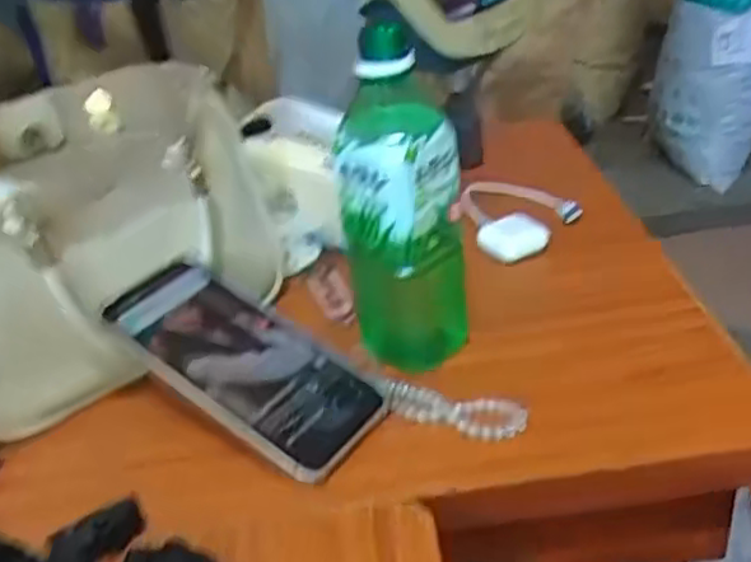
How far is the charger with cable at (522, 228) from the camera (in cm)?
65.9
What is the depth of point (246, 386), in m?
0.476
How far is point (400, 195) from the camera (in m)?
0.446
